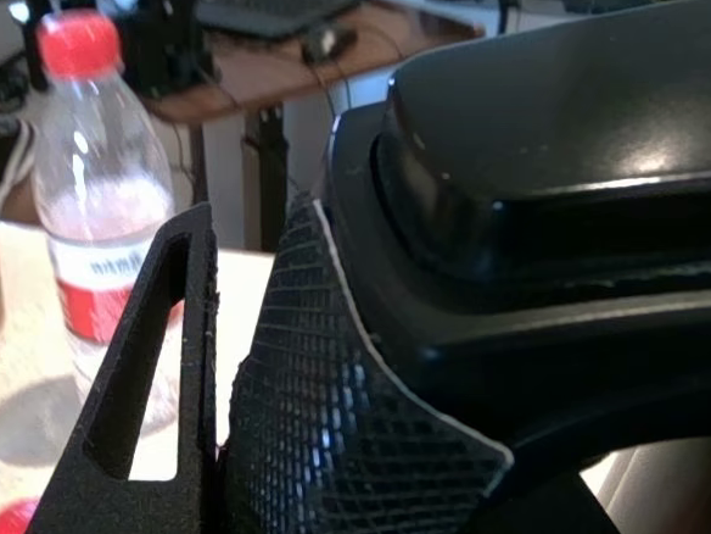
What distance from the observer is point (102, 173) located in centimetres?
33.9

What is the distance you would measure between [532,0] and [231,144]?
22.69 inches

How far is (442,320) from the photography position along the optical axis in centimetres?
5.7

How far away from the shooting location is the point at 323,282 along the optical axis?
0.067 meters

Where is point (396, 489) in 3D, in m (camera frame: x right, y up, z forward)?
(0.003, -0.018, 0.064)

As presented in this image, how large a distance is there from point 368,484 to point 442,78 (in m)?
0.035

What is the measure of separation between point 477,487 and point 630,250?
21 mm

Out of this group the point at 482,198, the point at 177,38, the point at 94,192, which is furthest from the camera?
the point at 177,38

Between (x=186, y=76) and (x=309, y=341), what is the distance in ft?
3.275

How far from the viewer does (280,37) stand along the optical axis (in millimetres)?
1153

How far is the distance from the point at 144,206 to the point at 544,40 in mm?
304

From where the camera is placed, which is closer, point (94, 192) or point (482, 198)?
point (482, 198)

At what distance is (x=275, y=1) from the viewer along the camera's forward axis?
1.272 m

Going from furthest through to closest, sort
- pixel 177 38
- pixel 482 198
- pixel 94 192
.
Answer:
pixel 177 38 > pixel 94 192 > pixel 482 198

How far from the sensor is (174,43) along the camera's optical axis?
0.979 m

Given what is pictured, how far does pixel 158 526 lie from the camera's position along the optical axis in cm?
7.6

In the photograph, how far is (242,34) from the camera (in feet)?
3.795

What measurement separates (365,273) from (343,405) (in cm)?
1.1

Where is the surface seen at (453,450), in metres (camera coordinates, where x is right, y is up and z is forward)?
(0.007, -0.014, 0.060)

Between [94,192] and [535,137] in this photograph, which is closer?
[535,137]

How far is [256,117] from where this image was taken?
138.1 cm

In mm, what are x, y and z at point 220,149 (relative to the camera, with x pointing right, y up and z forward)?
(-274, 235, 1560)

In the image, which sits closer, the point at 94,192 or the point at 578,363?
the point at 578,363
